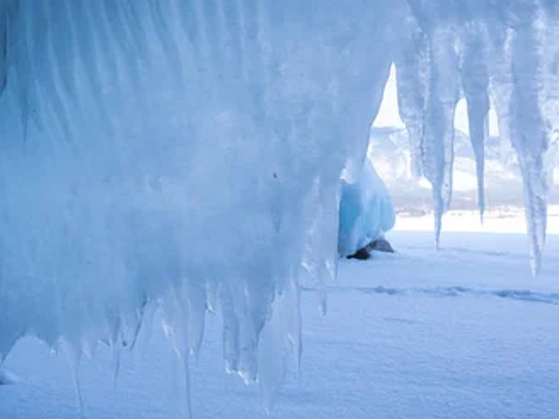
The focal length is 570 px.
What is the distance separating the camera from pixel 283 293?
184 centimetres

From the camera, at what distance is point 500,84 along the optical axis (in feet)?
4.64

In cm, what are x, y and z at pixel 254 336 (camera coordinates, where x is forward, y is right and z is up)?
(180, -8, -39)

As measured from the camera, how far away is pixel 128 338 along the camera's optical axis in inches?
82.2

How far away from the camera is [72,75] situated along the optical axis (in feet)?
5.82

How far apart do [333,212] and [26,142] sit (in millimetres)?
1081

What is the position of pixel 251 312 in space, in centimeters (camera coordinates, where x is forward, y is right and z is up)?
(176, -9, -31)

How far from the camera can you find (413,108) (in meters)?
1.52

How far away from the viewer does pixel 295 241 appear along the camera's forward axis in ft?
5.55

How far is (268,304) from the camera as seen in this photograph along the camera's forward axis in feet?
5.79

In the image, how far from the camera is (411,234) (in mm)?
13021

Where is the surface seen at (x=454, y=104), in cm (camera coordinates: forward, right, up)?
(148, 45, 27)

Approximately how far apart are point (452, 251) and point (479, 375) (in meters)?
5.96

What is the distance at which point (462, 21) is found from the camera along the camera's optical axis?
1.37 metres

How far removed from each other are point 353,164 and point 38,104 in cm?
105

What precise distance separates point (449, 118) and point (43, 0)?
1222 mm
